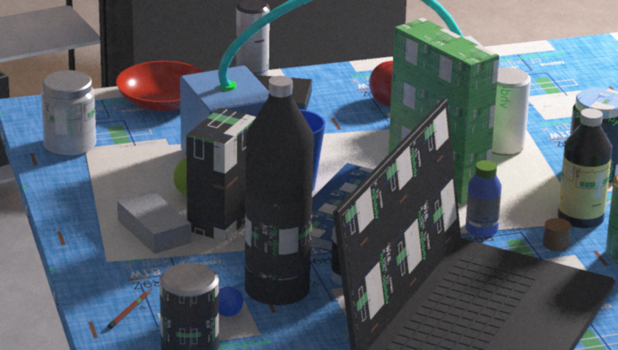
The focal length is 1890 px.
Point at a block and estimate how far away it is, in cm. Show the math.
Location: (154, 222)
Opposite edges: (138, 239), (170, 205)
Size in the image = sqrt((170 - 138)^2 + (239 - 205)^2) = 47 px
True size ≈ 6.9 cm
Distance = focal length * true size / size in the image = 1890 * 6.9 / 47 = 277.5 cm
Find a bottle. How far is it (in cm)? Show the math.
Location: (278, 200)
Opposite edges: (246, 190), (312, 190)
Size in the image = 312 - 246 = 66 px
True size ≈ 8.6 cm
Distance = focal length * true size / size in the image = 1890 * 8.6 / 66 = 246.3 cm
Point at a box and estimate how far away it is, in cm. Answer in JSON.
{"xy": [452, 77], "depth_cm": 268.6}
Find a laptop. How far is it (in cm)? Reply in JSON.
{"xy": [443, 271], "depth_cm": 257.3}
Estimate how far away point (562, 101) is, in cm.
306.1
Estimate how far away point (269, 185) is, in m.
2.42
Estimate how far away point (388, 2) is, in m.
4.09
